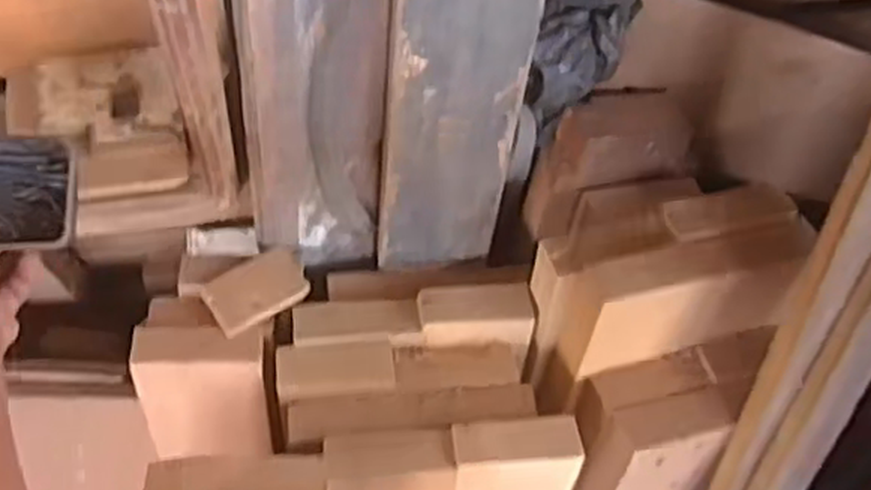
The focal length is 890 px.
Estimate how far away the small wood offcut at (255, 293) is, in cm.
74.8
